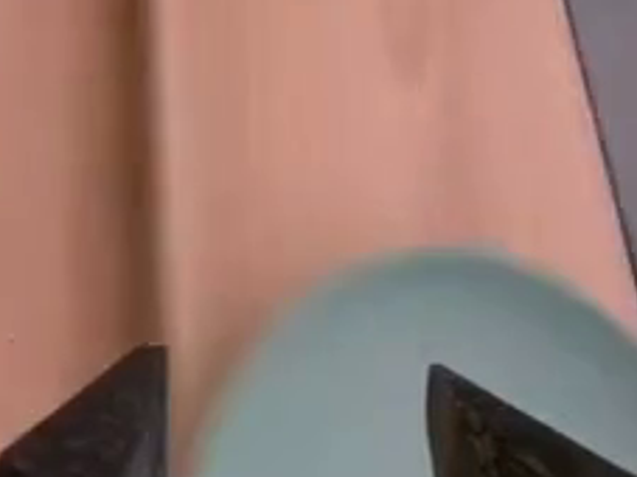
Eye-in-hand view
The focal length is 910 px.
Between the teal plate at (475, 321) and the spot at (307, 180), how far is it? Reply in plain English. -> The direct distance between the spot at (307, 180) and the teal plate at (475, 321) works out to 0.067 m.
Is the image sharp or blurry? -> Blurry and low in detail
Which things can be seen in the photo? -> A pale blue-green rounded object, a pinkish wooden-looking surface, two dark gripper fingers and a grey area in the corner.
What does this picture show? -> A close-up, blurry view from a gripper shows a pale blue-green rounded object on a pinkish wooden-looking surface, with two dark gripper fingers at the bottom.
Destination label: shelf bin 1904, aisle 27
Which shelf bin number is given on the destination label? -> The label gives shelf bin 1904.
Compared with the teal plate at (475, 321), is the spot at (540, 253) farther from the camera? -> yes
